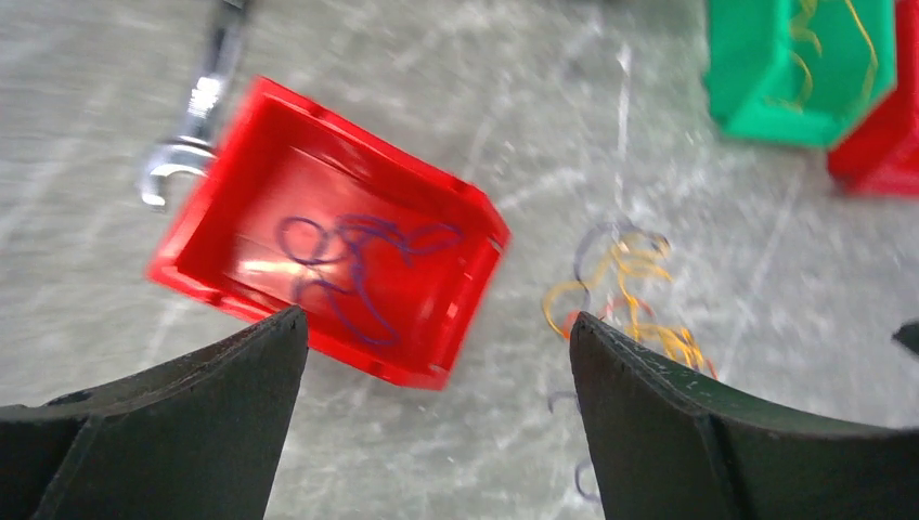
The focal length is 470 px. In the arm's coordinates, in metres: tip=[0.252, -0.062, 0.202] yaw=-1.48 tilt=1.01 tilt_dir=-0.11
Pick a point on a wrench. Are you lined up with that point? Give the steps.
Wrench: at (183, 152)
Where the gripper would land if lowered vertically: (371, 311)
Error right in the image ≈ -0.124 m
Error up in the image ≈ 0.102 m
Image right, in the arm's axes = (cos(yaw), sin(yaw)) = (cos(-1.48), sin(-1.48)) = (0.091, -0.996)
Image up, in the arm's axes = (-sin(yaw), cos(yaw)) = (0.996, 0.091)
Move = error right × image right + error up × image up = -0.124 × (0.091, -0.996) + 0.102 × (0.996, 0.091) = (0.090, 0.133) m
New position = tip + move = (0.252, -0.062) + (0.090, 0.133) = (0.342, 0.071) m
Distance to move = √(0.090² + 0.133²) = 0.161 m
Lined up (within 0.02 m)? 0.161 ≥ 0.02, so no
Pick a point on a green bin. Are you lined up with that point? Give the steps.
Green bin: at (764, 107)
Where the gripper would land if lowered vertically: (371, 311)
Error right in the image ≈ 0.310 m
Error up in the image ≈ 0.169 m
Image right, in the arm's axes = (cos(yaw), sin(yaw)) = (cos(-1.48), sin(-1.48)) = (0.091, -0.996)
Image up, in the arm's axes = (-sin(yaw), cos(yaw)) = (0.996, 0.091)
Move = error right × image right + error up × image up = 0.310 × (0.091, -0.996) + 0.169 × (0.996, 0.091) = (0.197, -0.293) m
New position = tip + move = (0.252, -0.062) + (0.197, -0.293) = (0.449, -0.355) m
Distance to move = √(0.197² + (-0.293)²) = 0.353 m
Lined up (within 0.02 m)? 0.353 ≥ 0.02, so no
